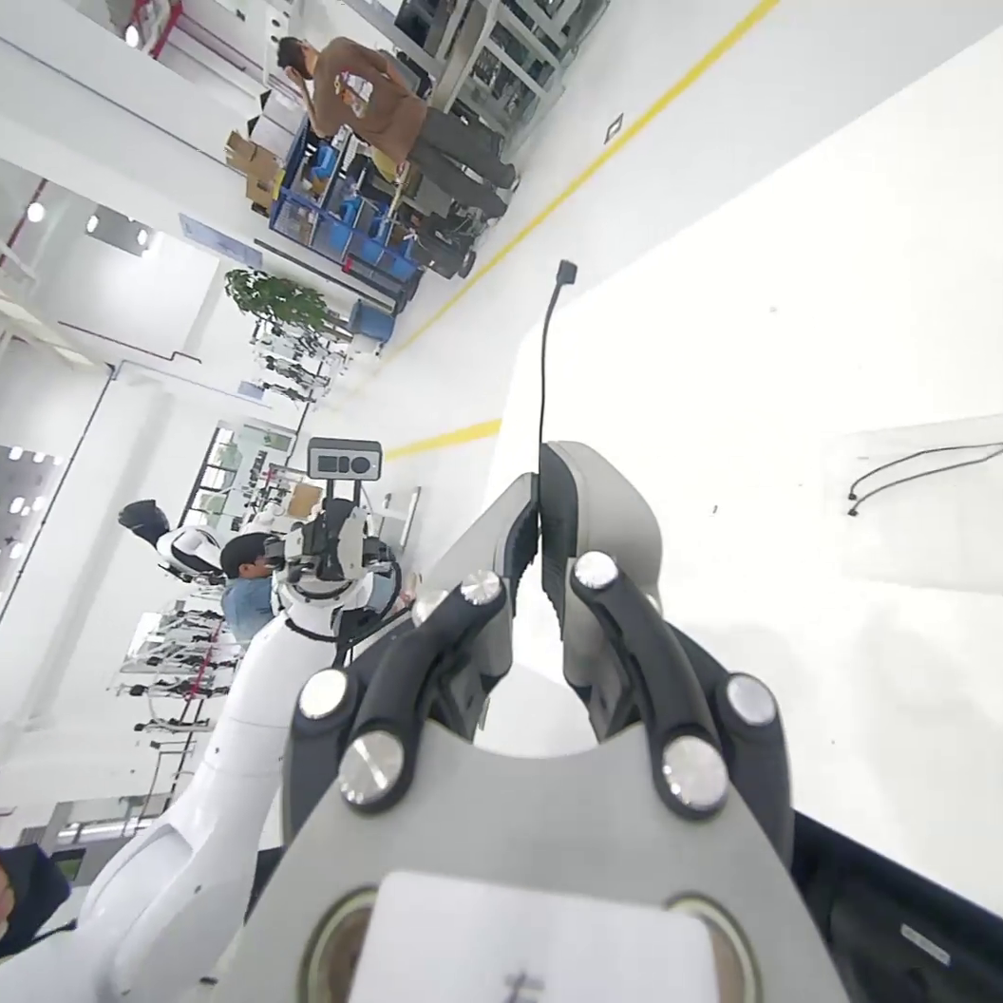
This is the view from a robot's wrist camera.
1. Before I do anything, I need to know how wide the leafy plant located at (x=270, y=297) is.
59.0 cm
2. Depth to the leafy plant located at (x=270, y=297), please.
515.8 cm
